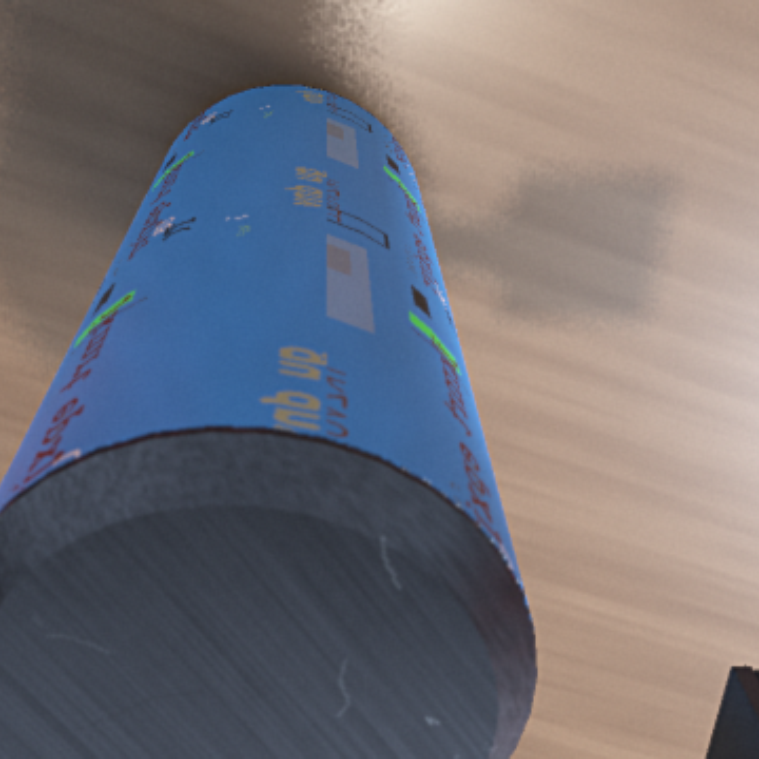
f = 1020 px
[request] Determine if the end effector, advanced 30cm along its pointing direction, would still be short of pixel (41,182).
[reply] No
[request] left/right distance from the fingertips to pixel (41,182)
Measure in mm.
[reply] For pixel (41,182): 44mm left.
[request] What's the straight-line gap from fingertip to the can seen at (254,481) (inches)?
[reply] The can seen at (254,481) is 1.1in away.
